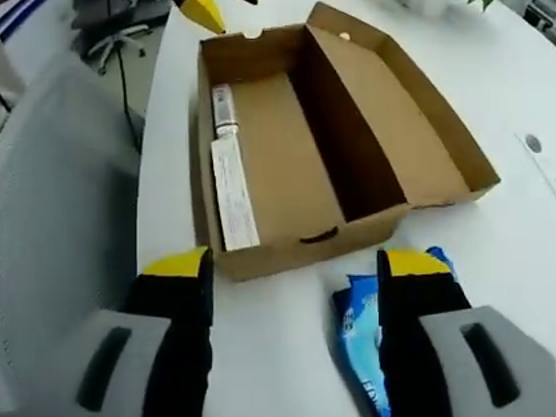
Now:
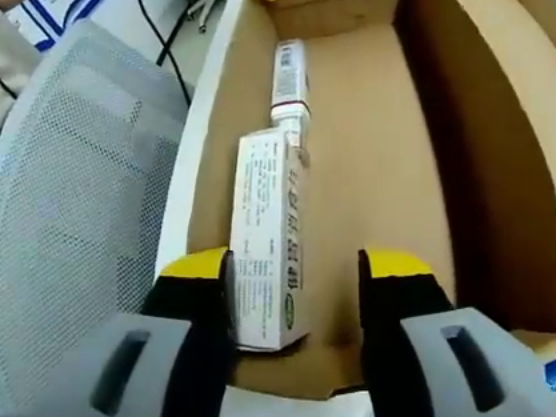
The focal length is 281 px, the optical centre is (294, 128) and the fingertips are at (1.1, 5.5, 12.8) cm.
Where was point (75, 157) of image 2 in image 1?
[53, 166]
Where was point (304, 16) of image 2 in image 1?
[231, 68]
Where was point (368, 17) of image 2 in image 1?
[273, 71]
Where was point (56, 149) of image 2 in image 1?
[39, 157]
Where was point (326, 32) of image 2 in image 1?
[246, 80]
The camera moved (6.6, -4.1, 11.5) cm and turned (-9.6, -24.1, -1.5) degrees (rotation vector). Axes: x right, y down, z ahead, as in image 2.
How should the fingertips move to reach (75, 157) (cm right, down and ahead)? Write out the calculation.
In image 1: (53, 166)
Lens distortion: significant, but it mostly cancels in the depth
Without the rotation = (53, 166) rotated by (9.6, 24.1, 1.5) degrees = (211, 111)
Disparity in x = 211 - 75 = 136 px
Pixels from centre = 211 - 294 = -83 px
Depth = (focal length * move right - pixels from centre * move ahead) / disparity = (281 * 6.6 - (-83) * 11.5) / 136 = (1854.6 - (-954.5)) / 136 = 2809.1 / 136 = 20.7 cm
Right of the camera ≈ -20.9 cm
Down from the camera ≈ 2.8 cm
From the fingertips = (right, down, depth) - fingertips = (-20.9, 2.8, 20.7) - (1.1, 5.5, 12.8) = (-22.0, -2.7, 7.9) cm
Is that point where the fingertips would close? no
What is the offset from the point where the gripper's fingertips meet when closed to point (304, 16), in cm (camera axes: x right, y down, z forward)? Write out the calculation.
In image 1: (231, 68)
Lens distortion: too large to triangulate
Estimated depth ≈ 26.5 cm
Right of the camera ≈ 1.0 cm
Down from the camera ≈ -11.2 cm
From the fingertips = (right, down, depth) - fingertips = (1.0, -11.2, 26.5) - (1.1, 5.5, 12.8) = (-0.1, -16.7, 13.7) cm
Is that point where the fingertips would close? no
